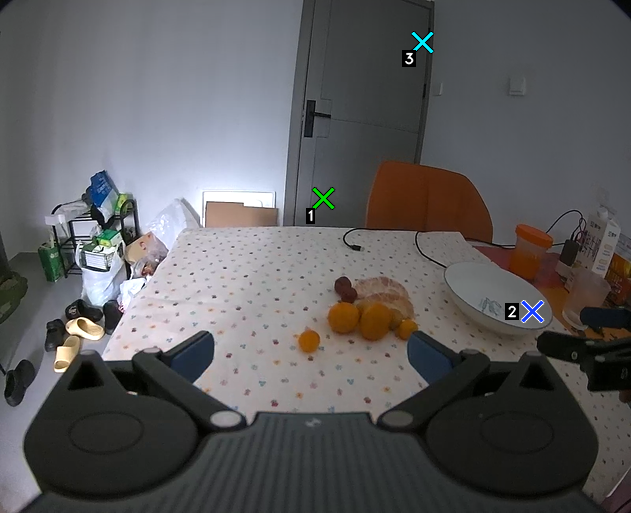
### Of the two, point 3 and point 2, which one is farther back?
point 3

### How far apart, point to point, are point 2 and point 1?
1581 mm

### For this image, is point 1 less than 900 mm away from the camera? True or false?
false

